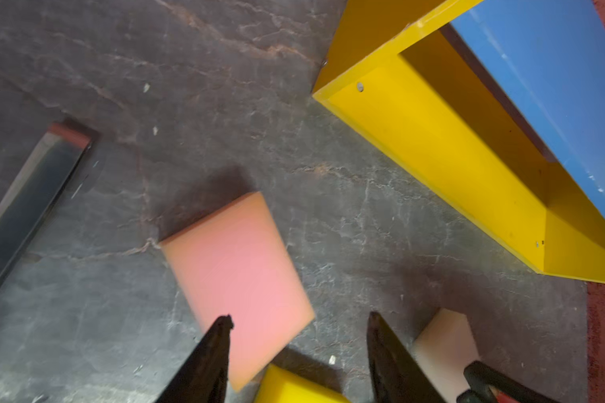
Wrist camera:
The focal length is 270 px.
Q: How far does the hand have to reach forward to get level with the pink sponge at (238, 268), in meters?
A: 0.076 m
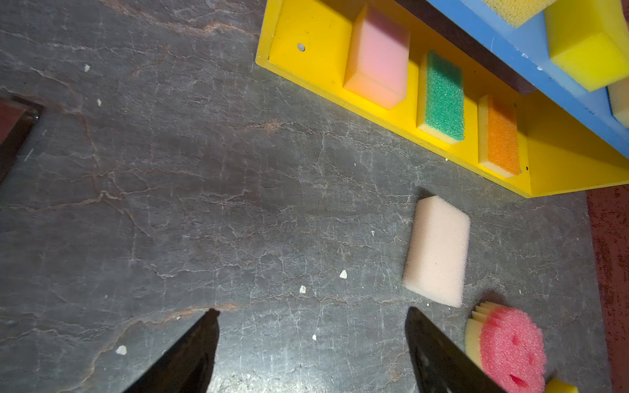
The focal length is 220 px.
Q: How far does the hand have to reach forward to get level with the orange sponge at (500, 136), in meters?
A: 0.293 m
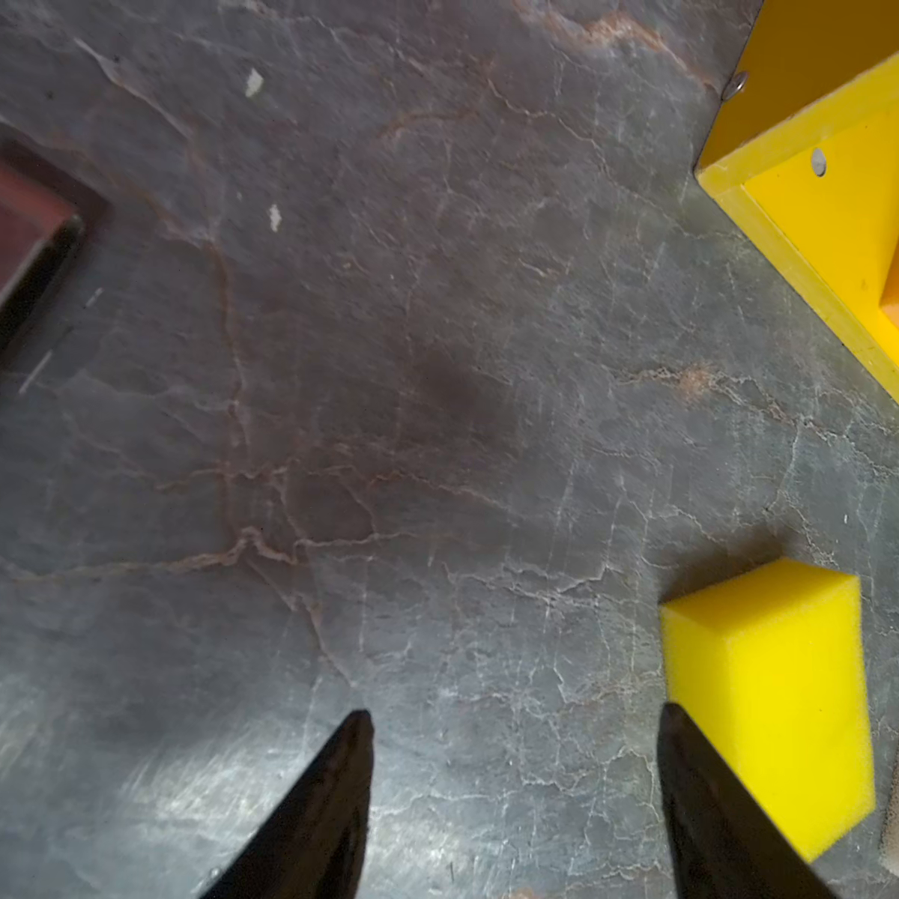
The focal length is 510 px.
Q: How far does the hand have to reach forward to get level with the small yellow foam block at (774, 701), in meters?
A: 0.048 m
